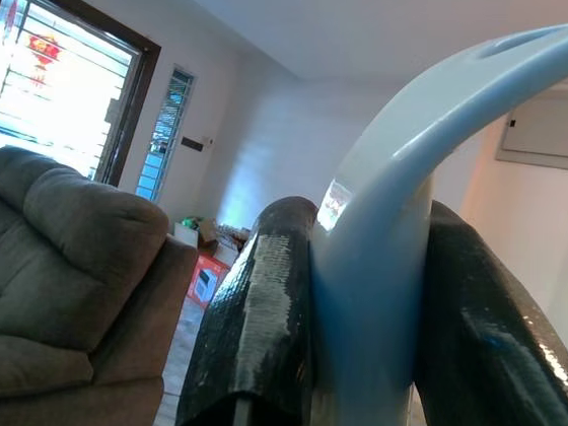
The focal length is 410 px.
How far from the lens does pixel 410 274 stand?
0.065 meters

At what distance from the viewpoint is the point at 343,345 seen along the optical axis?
0.068 meters

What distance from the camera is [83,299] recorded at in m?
0.958

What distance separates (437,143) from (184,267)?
1061mm

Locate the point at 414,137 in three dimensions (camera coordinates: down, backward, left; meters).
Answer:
(-0.011, -0.062, -0.020)

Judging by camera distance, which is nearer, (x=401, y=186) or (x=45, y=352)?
(x=401, y=186)

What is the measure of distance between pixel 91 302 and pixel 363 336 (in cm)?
101.9

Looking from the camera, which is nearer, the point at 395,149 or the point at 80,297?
the point at 395,149

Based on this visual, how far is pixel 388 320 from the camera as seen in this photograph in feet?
0.219

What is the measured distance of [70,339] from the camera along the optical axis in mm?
953

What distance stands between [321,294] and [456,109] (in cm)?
3.5

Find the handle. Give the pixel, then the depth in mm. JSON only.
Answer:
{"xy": [398, 197], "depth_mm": 61}

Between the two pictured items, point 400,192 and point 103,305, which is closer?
point 400,192

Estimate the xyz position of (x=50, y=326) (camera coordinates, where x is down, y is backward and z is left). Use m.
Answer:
(0.256, -0.949, 0.529)

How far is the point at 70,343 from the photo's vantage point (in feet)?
3.130

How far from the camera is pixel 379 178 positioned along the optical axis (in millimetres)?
62

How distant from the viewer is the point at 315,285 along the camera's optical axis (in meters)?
0.067
